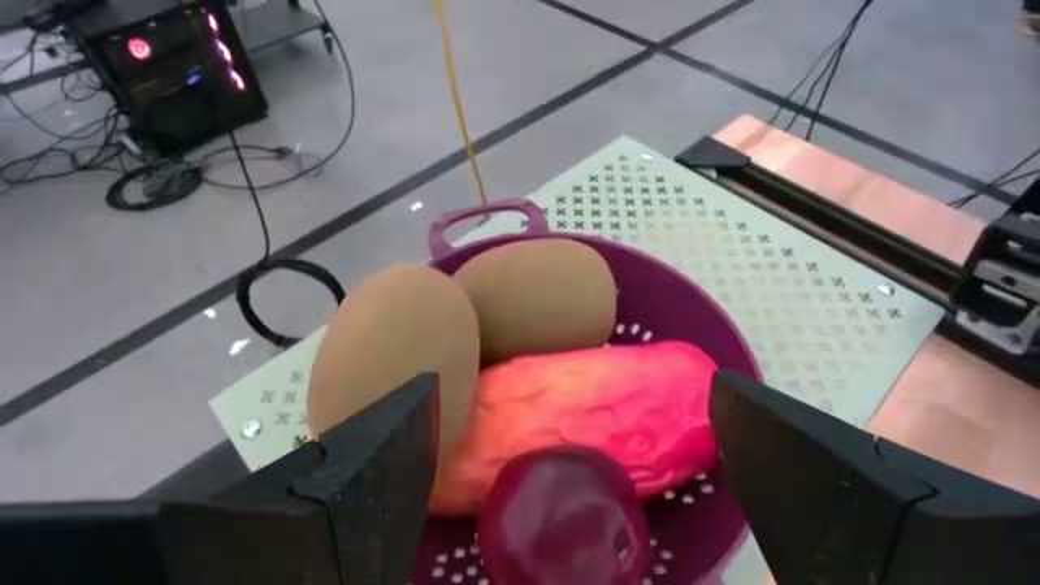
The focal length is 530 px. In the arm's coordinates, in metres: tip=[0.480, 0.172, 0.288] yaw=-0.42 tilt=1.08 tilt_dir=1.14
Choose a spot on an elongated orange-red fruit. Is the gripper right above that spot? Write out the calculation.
Elongated orange-red fruit: at (610, 405)
Spot straight below the gripper: (558, 468)
Error right in the image: about 0.019 m
Error up in the image: about 0.030 m
Image right, in the arm's axes = (cos(yaw), sin(yaw)) = (cos(-0.42), sin(-0.42)) = (0.913, -0.408)
Image up, in the arm's axes = (-sin(yaw), cos(yaw)) = (0.408, 0.913)
Move = error right * image right + error up * image up = 0.019 * (0.913, -0.408) + 0.030 * (0.408, 0.913) = (0.030, 0.020) m
Target = tip + move = (0.480, 0.172) + (0.030, 0.020) = (0.510, 0.192) m
Length of the move = sqrt(0.030^2 + 0.020^2) = 0.036 m
Lined up (within 0.02 m)? 0.036 >= 0.02, so no
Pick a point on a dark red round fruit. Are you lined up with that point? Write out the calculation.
Dark red round fruit: at (559, 512)
Spot straight below the gripper: (558, 468)
Error right in the image: about 0.000 m
Error up in the image: about -0.011 m
Image right, in the arm's axes = (cos(yaw), sin(yaw)) = (cos(-0.42), sin(-0.42)) = (0.913, -0.408)
Image up, in the arm's axes = (-sin(yaw), cos(yaw)) = (0.408, 0.913)
Move = error right * image right + error up * image up = 0.000 * (0.913, -0.408) + (-0.011) * (0.408, 0.913) = (-0.004, -0.010) m
Target = tip + move = (0.480, 0.172) + (-0.004, -0.010) = (0.476, 0.162) m
Length of the move = sqrt((-0.004)^2 + (-0.010)^2) = 0.011 m
Lined up (within 0.02 m)? 0.011 < 0.02, so yes
